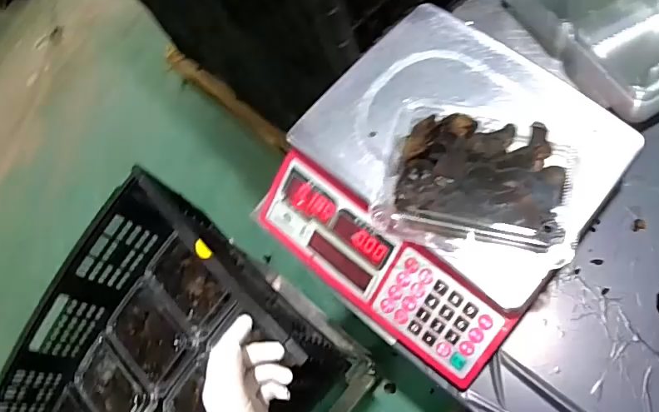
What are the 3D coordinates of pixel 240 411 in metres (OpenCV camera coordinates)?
(-0.080, 0.160, 0.386)

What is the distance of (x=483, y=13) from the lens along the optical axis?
64.4 centimetres

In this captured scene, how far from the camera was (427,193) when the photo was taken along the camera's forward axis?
41.5 centimetres

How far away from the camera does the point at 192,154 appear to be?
1711mm

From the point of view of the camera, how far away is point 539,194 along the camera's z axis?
390mm

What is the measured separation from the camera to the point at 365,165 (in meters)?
0.492

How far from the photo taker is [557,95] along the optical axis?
1.484 feet

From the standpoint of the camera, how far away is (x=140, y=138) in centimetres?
183.8

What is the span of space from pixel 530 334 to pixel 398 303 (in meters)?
0.142

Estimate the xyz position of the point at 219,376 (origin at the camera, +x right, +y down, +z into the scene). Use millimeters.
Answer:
(-101, 140, 417)

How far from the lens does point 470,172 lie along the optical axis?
1.325ft

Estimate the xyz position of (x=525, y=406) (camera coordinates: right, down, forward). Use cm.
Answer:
(19.4, 20.4, 46.2)

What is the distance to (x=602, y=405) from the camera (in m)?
0.435
